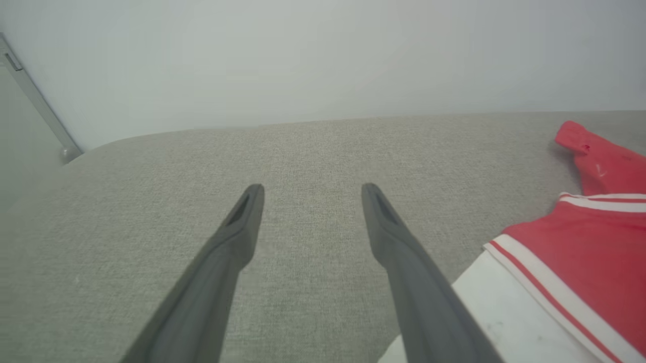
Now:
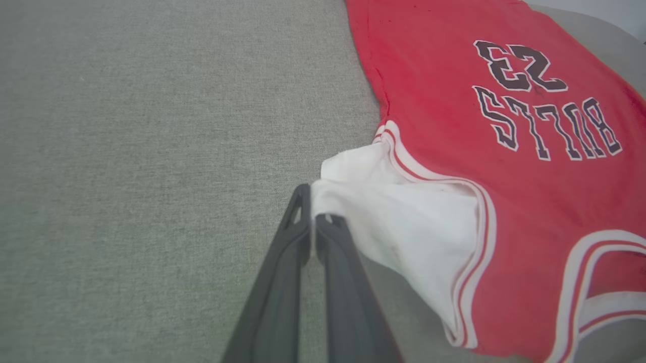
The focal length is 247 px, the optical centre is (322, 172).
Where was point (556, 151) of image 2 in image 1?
out of view
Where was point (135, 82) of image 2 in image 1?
[124, 290]
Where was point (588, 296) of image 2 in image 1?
out of view
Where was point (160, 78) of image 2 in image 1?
[151, 283]
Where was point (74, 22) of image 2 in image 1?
[105, 194]
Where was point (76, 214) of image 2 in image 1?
out of view
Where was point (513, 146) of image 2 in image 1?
out of view
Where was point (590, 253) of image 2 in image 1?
out of view
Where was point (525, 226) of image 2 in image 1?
out of view
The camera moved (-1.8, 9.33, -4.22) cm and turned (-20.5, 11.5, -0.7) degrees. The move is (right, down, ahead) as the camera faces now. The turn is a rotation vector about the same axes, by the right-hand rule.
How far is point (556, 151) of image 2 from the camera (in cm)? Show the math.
Match in image 1: out of view, so can't triangulate
Depth by eye ~ 20.2 cm
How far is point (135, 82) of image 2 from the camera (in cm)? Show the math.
Match in image 1: (124, 290)
Lens distortion: too large to triangulate
Depth by eye ~ 19.0 cm
